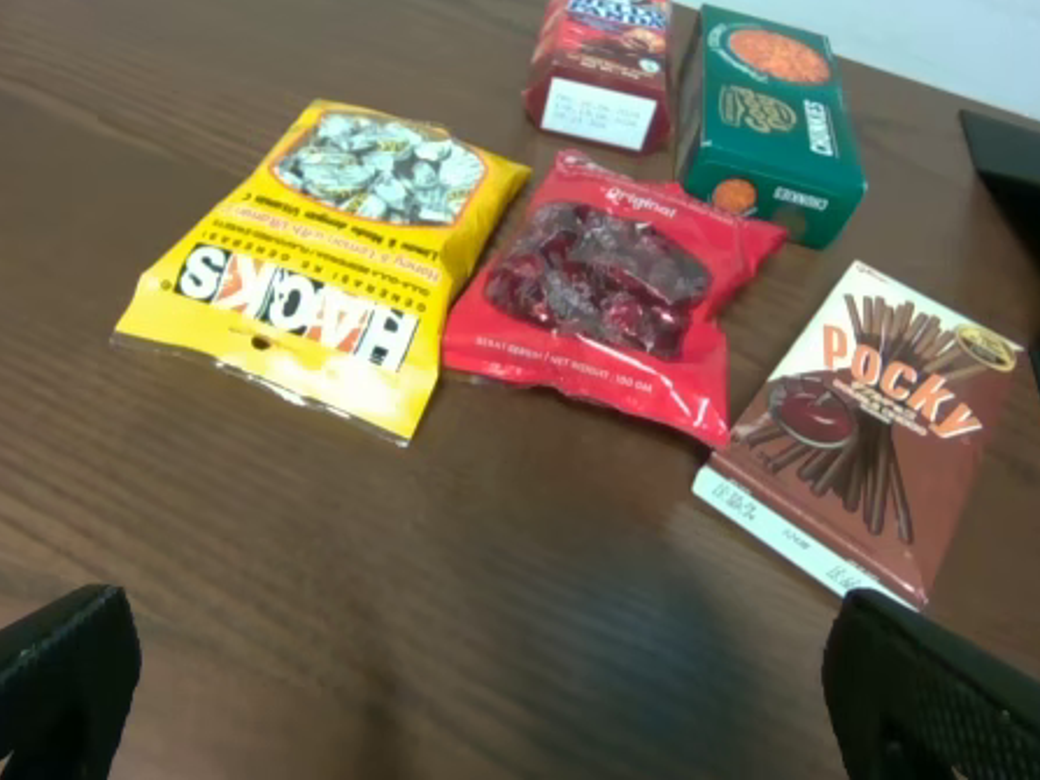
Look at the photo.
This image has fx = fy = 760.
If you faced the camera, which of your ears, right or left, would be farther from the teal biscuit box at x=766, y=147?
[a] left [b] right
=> [b]
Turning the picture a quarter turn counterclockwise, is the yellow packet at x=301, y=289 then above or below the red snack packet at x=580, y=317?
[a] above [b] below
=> [b]
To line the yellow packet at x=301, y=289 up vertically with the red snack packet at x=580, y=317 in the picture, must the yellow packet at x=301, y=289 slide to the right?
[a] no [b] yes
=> [b]
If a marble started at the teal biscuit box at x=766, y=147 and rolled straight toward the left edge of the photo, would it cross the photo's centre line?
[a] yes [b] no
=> [a]
